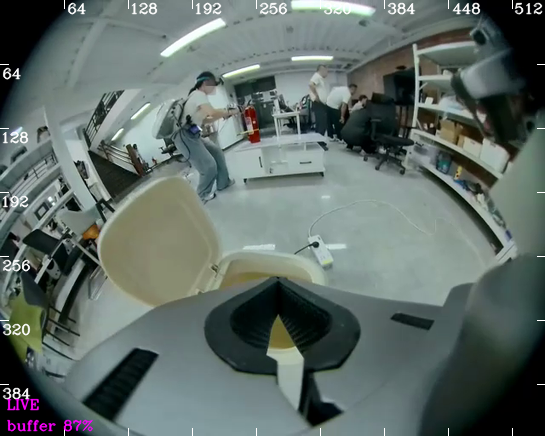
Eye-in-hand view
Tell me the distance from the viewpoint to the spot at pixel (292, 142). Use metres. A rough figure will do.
1.2 metres.
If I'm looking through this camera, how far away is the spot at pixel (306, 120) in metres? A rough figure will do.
2.7 metres.
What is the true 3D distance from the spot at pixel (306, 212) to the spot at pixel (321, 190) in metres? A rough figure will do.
0.4 metres.
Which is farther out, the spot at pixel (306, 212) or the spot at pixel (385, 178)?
The spot at pixel (385, 178).
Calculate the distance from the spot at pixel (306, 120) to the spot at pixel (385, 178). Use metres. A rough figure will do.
2.4 metres.
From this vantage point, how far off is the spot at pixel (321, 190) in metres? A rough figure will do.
1.2 metres.
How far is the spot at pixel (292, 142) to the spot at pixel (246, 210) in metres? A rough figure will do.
0.8 metres.
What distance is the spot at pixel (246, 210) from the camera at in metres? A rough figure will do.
1.2 metres.
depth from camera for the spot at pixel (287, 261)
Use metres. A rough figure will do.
0.3 metres.
